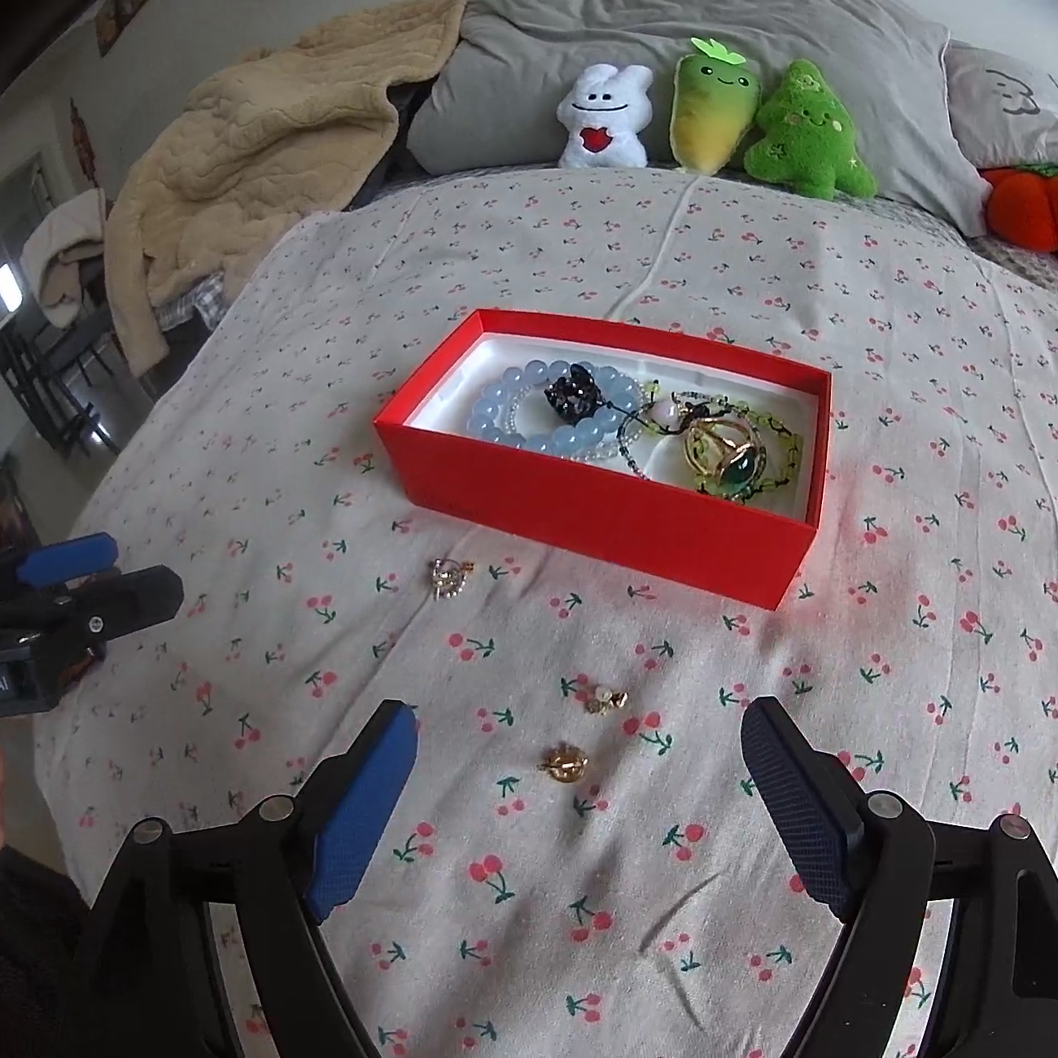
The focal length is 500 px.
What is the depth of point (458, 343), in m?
0.224
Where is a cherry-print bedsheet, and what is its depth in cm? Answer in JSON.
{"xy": [985, 406], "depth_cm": 23.9}
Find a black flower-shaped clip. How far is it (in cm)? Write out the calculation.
Pixel: (573, 393)
Opposite edges: (553, 409), (595, 381)
Apparent size = sqrt((595 - 553)^2 + (409 - 381)^2) = 50 px
Actual size: about 2.1 cm
Distance from the camera = focal length * actual size / apparent size = 500 * 2.1 / 50 = 21.0 cm
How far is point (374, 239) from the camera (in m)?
0.433
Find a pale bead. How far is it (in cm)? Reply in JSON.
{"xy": [604, 699], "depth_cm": 17.5}
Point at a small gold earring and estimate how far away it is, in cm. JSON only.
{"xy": [564, 763], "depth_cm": 16.6}
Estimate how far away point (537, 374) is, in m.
0.214
